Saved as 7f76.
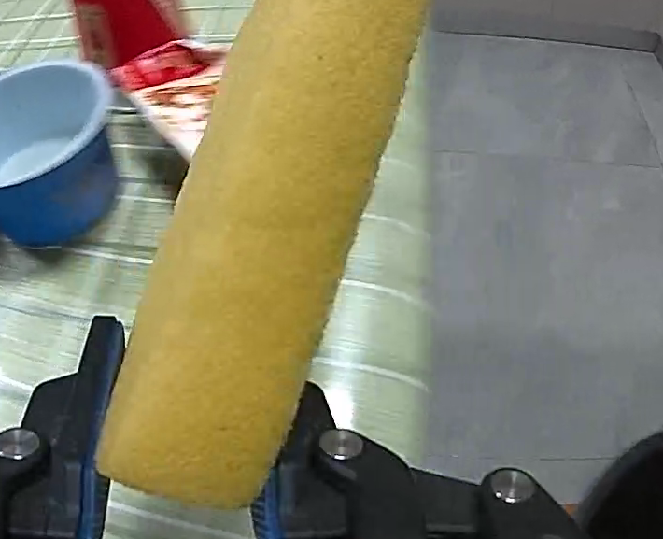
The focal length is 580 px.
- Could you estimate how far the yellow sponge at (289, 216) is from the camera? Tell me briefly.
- The yellow sponge at (289, 216) sits about 7cm away.
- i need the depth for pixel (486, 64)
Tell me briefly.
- Its depth is about 162cm.
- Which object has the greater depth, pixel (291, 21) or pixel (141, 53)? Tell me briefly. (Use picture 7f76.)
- Pixel (141, 53) lies farther out.
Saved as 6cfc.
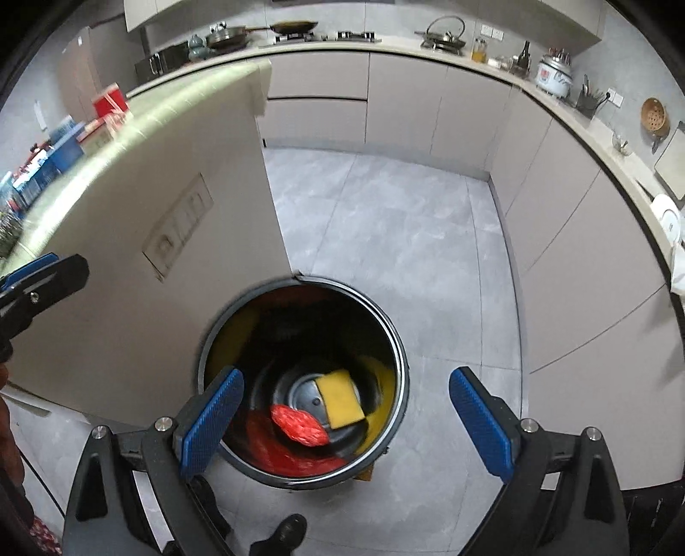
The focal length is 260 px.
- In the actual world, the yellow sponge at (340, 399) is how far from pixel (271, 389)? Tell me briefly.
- 13cm
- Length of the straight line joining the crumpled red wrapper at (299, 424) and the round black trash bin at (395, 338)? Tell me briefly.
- About 25cm.
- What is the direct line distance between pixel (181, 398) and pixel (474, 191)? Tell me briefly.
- Approximately 177cm.
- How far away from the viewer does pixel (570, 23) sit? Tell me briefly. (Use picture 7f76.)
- 161cm.
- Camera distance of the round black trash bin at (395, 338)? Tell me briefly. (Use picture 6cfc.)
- I'd estimate 28cm.
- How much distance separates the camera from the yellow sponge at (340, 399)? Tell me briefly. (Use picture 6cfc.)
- I'd say 45cm.
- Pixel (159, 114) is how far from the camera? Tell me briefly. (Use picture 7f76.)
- Looks like 23cm.
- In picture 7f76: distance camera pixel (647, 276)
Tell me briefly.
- It's 121cm away.
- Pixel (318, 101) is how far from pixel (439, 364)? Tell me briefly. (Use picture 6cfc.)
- Best guess: 159cm.
